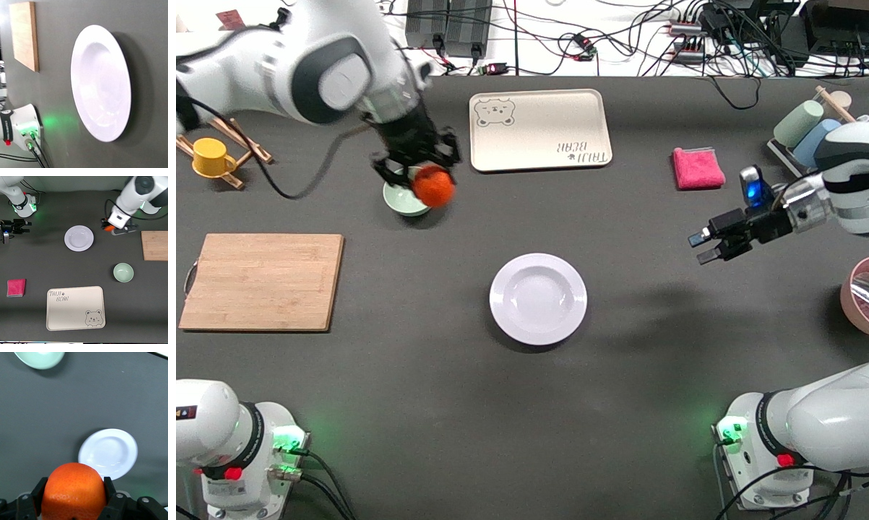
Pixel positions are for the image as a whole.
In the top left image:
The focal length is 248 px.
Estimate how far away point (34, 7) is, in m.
0.82
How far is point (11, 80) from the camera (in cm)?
138.5
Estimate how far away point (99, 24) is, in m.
0.49
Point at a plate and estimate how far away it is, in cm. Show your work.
Pixel: (100, 83)
Edge pixels: (93, 25), (108, 142)
Size in the image = sqrt((108 - 93)^2 + (142 - 25)^2) = 118 px
Actual size ≈ 21.5 cm
Distance = focal length * actual size / size in the image = 248 * 21.5 / 118 = 45.2 cm
